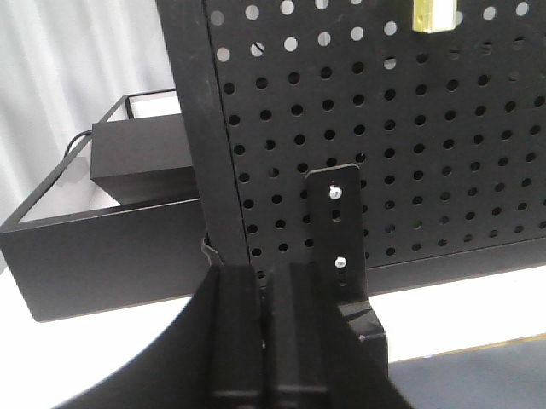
The camera sees the black open box at x=103, y=247 at a depth of 26.8 centimetres.
The spot at x=83, y=261 lies at roughly 27.0 centimetres from the camera.
The spot at x=501, y=235 is at a depth of 25.7 centimetres.
The spot at x=480, y=203 lies at roughly 24.6 centimetres from the camera.
Measured in 3D, the distance from the spot at x=233, y=371 to the black open box at x=103, y=247 is 21.9 centimetres.
Going straight from the spot at x=480, y=203 to the spot at x=501, y=235 covers 2.9 centimetres.
The camera depth at the spot at x=233, y=371 is 7.2 centimetres.
distance from the spot at x=130, y=115 to the spot at x=148, y=359 is roughly 57.5 centimetres
